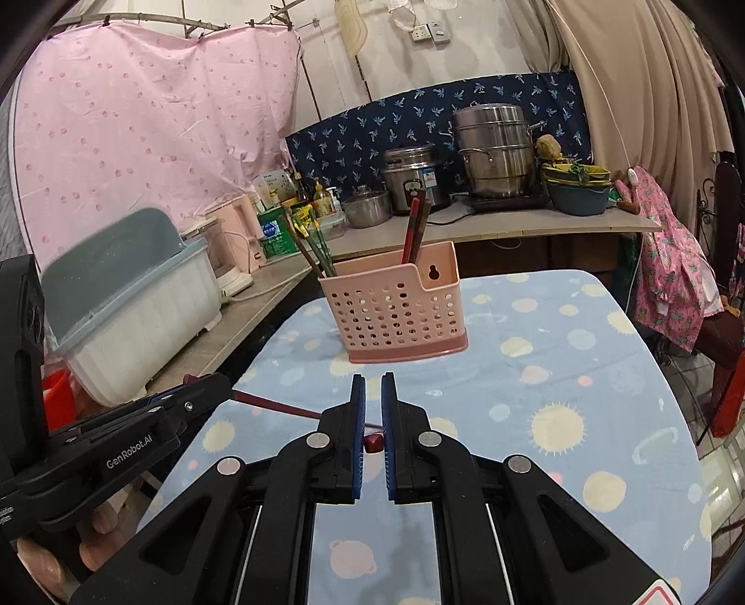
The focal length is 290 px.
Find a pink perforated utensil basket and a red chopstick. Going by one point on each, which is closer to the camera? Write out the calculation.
Pink perforated utensil basket: at (394, 312), depth ≈ 38.6 cm
Red chopstick: at (409, 234), depth ≈ 33.2 cm
Depths: 33.2 < 38.6
Answer: red chopstick
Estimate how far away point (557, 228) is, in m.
0.643
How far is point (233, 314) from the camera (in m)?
0.602
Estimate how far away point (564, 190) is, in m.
0.671
